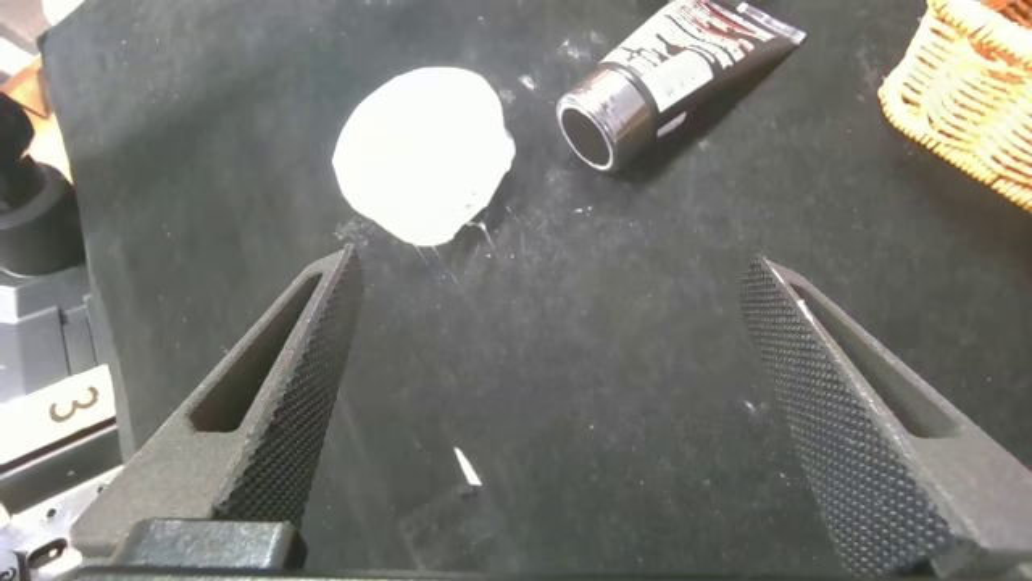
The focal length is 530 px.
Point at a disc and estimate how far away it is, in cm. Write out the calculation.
Location: (423, 152)
Edges: (378, 223), (475, 72)
Size in pixels = √((475 - 378)² + (223 - 72)²) = 179 px
Physical size ≈ 10.6 cm
Distance from the camera = focal length · physical size / size in pixels = 530 · 10.6 / 179 = 31.4 cm
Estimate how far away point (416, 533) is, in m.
0.258
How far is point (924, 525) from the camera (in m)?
0.064
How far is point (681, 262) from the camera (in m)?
0.262
